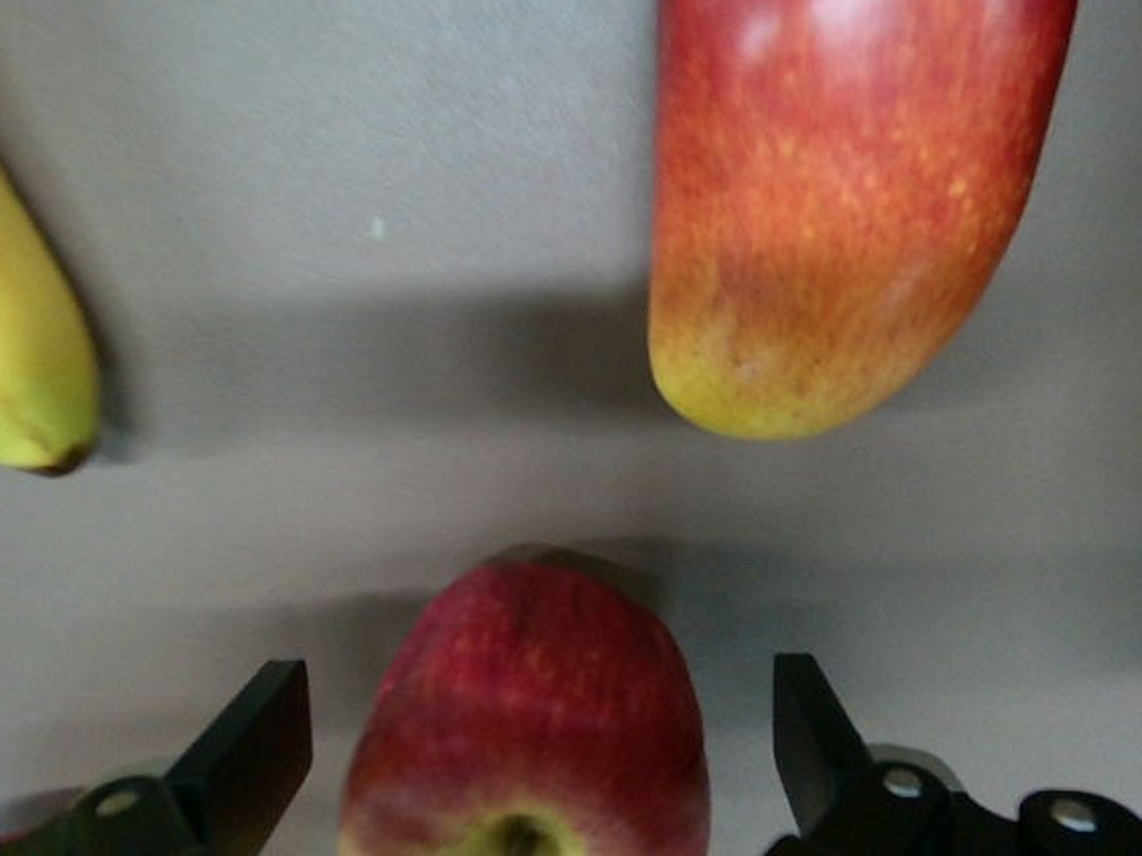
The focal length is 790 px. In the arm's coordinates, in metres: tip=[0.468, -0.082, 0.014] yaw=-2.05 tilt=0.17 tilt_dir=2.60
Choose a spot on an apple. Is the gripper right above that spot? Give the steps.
Apple: at (525, 716)
Where the gripper would land: (546, 674)
Offset right in the picture ≈ -0.001 m
Offset up in the picture ≈ 0.012 m, ignoring height (the point only appears below the landing spot because of the viewpoint)
Picture right, in the arm's axes = (cos(yaw), sin(yaw)) = (cos(-2.05), sin(-2.05)) = (-0.461, -0.887)
Picture up, in the arm's axes = (-sin(yaw), cos(yaw)) = (0.887, -0.461)
Move = offset right × picture right + offset up × picture up = -0.001 × (-0.461, -0.887) + 0.012 × (0.887, -0.461) = (0.011, -0.005) m
New position = tip + move = (0.468, -0.082) + (0.011, -0.005) = (0.479, -0.087) m
Length of the move = √(0.011² + (-0.005)²) = 0.012 m
Lined up (within 0.02 m)? 0.012 < 0.02, so yes
